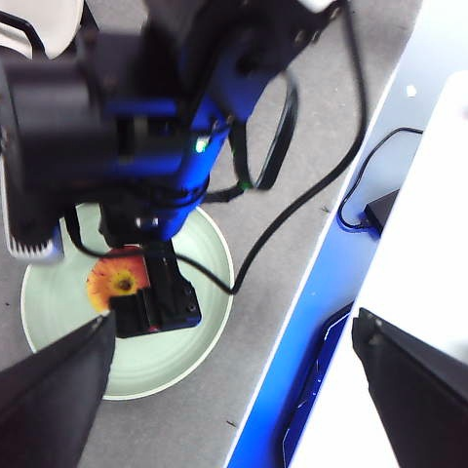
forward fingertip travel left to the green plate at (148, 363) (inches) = 9
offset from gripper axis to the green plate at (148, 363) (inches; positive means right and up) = -3, -7
